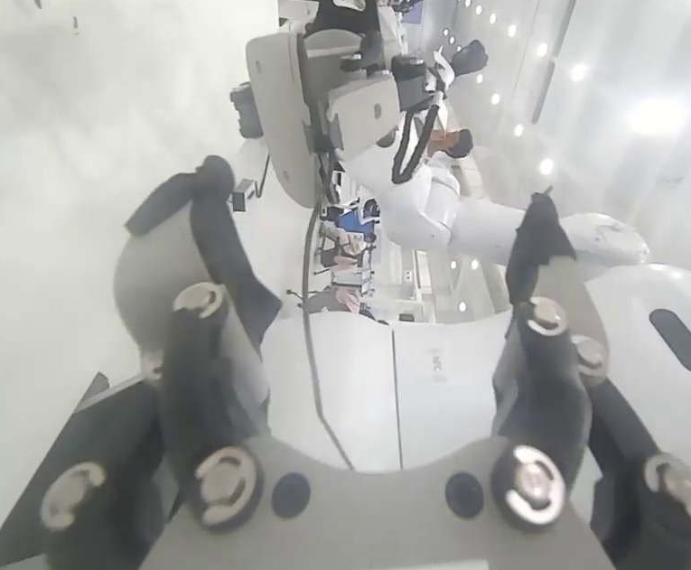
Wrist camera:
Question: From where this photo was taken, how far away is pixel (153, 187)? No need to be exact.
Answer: 0.34 m

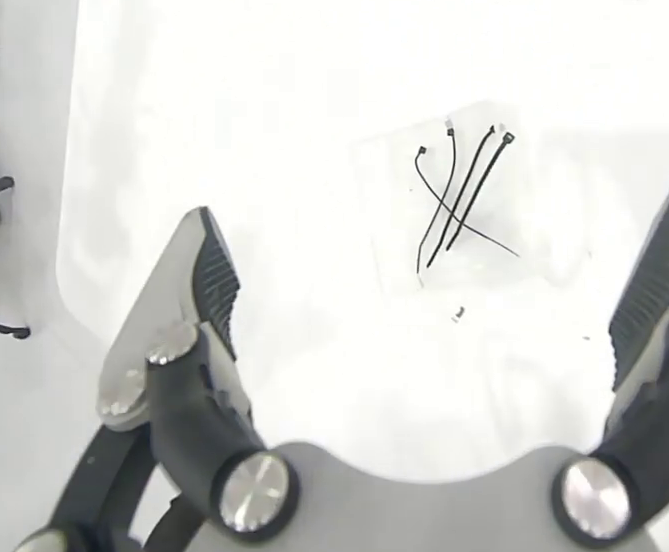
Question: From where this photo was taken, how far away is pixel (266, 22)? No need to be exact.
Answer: 0.33 m

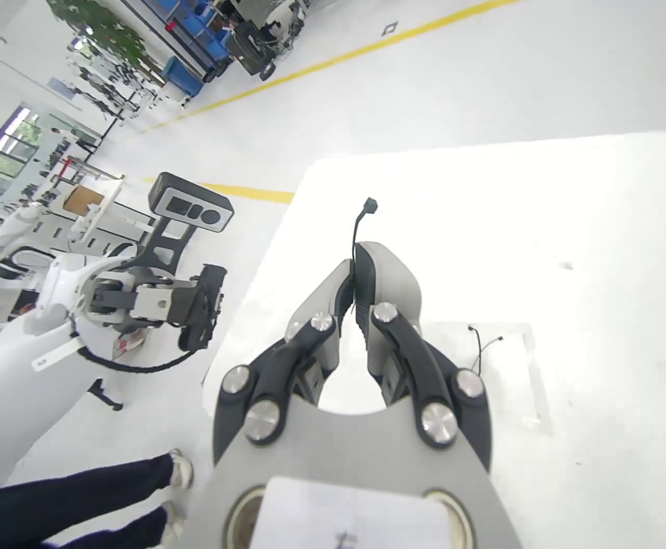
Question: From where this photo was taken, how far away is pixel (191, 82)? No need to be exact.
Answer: 4.30 m

